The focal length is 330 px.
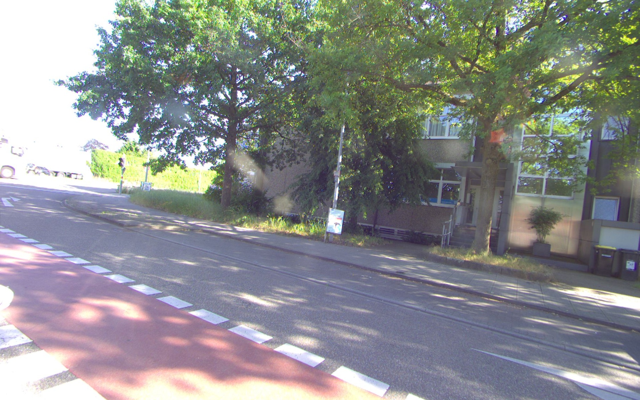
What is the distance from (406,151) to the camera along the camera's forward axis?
48.3 feet

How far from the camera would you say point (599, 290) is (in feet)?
28.8

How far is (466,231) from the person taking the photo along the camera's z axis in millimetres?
16034

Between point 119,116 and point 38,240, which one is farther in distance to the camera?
point 119,116

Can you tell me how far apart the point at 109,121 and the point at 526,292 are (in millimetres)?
16518

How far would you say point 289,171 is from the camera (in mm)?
24390

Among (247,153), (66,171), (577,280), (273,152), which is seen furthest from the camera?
(66,171)

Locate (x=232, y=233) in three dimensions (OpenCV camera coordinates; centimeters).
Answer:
(-322, 86, 1194)

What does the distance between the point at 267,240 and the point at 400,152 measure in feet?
28.0

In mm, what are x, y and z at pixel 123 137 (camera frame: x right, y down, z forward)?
(-10476, -3624, 17405)

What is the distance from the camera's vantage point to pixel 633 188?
1492 centimetres

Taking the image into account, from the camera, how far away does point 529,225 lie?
53.8 ft

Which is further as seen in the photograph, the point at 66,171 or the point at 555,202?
the point at 66,171

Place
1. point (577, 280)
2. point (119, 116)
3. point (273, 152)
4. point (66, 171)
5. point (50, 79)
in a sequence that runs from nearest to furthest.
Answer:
point (577, 280) < point (50, 79) < point (119, 116) < point (273, 152) < point (66, 171)

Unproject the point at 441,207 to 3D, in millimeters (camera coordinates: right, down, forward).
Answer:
(6850, -55, 18752)

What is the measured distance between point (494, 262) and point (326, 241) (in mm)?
5506

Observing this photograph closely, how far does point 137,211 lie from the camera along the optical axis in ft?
51.2

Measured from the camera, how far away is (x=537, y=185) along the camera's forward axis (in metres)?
18.4

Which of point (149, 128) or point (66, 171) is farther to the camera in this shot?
point (66, 171)

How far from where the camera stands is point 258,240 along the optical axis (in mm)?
11172

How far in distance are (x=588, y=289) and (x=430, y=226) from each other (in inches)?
410

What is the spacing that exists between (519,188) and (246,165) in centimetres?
1682

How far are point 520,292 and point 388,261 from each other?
337 cm
